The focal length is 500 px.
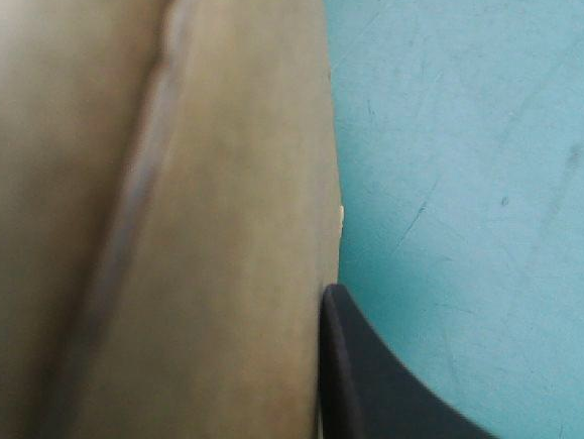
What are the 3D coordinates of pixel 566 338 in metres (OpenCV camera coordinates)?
(0.122, 0.053, 0.226)

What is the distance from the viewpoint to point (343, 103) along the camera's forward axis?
0.240m

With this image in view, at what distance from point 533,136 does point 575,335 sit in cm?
9.1

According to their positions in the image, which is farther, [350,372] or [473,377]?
[473,377]

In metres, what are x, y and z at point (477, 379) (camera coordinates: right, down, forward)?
(0.084, 0.072, 0.232)

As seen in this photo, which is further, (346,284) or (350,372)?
(346,284)

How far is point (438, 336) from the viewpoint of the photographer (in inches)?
9.21

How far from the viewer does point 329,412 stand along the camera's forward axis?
97 mm

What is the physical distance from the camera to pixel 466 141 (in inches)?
9.12

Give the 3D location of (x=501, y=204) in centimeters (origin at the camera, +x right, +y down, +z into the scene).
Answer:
(9.7, -0.7, 23.0)

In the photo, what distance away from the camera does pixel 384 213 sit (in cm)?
23.7

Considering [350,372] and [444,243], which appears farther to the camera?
[444,243]

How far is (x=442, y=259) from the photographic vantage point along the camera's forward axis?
233mm

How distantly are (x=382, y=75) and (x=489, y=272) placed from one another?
105 millimetres

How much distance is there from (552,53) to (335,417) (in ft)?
0.690

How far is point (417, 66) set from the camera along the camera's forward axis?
23.5 centimetres

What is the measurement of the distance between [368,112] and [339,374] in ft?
0.573

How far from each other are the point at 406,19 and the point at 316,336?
0.186 meters

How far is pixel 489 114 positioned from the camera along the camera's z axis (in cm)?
23.0

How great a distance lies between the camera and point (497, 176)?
230 millimetres

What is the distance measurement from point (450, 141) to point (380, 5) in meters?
0.074
